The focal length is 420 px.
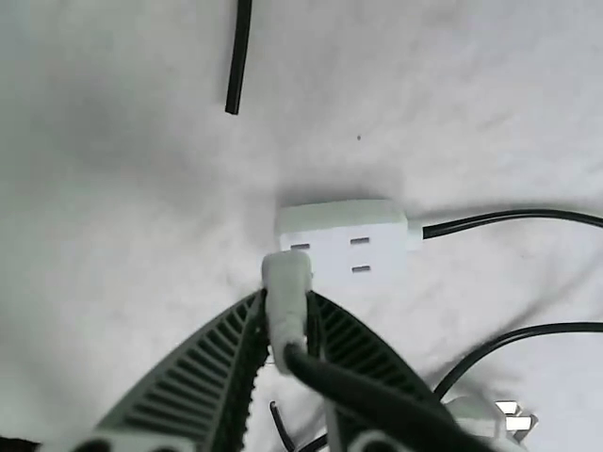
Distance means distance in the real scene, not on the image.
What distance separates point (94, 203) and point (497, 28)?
6.98 inches

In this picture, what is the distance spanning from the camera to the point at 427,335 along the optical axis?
0.21 metres

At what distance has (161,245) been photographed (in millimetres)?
196

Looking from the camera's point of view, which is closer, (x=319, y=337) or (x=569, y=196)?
(x=319, y=337)

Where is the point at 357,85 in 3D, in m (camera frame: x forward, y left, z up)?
(0.166, -0.022, 0.055)

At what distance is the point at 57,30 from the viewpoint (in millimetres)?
158

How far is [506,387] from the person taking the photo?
0.23 metres

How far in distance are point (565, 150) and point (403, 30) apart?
84 mm

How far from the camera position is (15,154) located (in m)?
0.18

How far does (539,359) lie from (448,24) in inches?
6.69

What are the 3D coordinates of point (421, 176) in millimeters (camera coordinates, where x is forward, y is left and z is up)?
(181, -51, 21)

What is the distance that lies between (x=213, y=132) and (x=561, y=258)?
0.17m

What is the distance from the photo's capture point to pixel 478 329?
21.2 cm

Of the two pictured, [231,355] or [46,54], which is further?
[46,54]

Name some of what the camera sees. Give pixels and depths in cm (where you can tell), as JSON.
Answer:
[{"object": "white two-prong plug", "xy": [285, 280]}, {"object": "white outlet block", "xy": [363, 223], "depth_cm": 17.9}]

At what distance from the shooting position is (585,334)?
0.699 ft

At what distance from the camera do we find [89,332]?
0.22m
